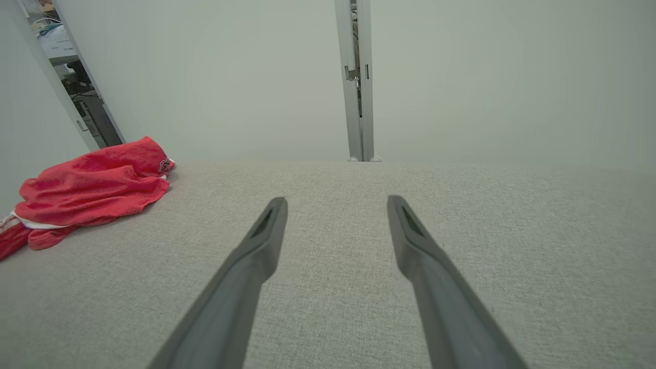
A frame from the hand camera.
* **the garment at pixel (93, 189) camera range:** 15 in
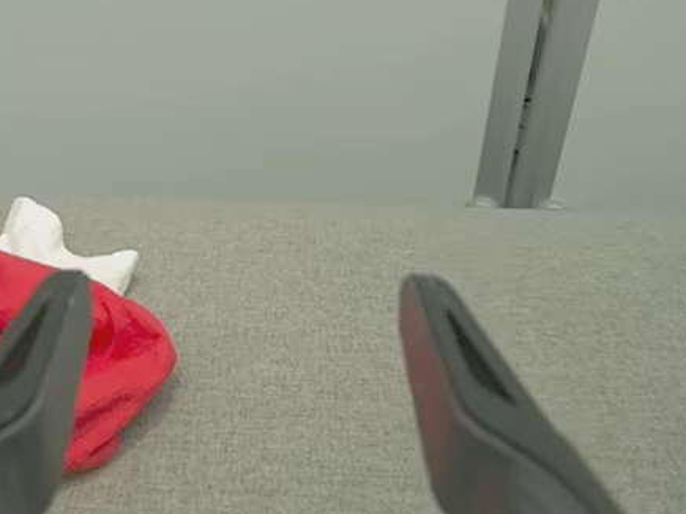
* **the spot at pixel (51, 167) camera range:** 30 in
